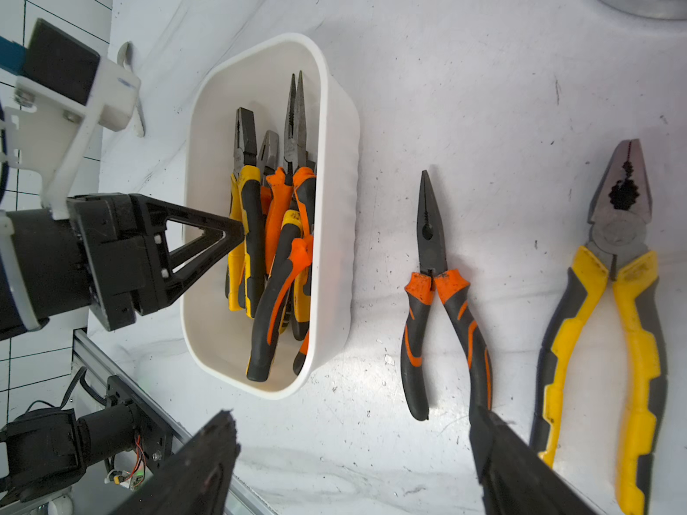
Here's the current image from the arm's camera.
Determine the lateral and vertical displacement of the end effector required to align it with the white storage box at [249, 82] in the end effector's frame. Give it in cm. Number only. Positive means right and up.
(-9.5, 10.4)
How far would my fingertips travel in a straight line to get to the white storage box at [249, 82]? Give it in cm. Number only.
27.2
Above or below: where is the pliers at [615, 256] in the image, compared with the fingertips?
above
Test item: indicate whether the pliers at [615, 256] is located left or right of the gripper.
right
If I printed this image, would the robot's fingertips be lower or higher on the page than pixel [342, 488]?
higher
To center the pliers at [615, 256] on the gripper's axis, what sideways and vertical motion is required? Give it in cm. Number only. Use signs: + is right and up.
(13.1, 2.4)
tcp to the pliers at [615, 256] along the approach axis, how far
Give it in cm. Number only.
7.2
